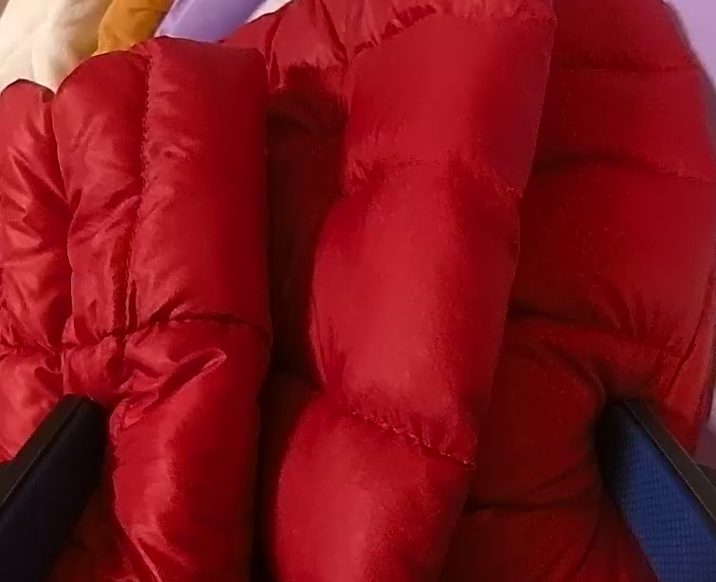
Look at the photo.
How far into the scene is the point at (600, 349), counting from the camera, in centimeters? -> 10.4cm from the camera.
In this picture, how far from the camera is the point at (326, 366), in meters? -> Approximately 0.097m.
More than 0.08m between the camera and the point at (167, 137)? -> Yes.
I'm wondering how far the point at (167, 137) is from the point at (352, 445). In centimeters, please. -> Estimated: 6.4cm.
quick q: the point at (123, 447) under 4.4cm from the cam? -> No.
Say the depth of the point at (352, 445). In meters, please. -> Roughly 0.087m.
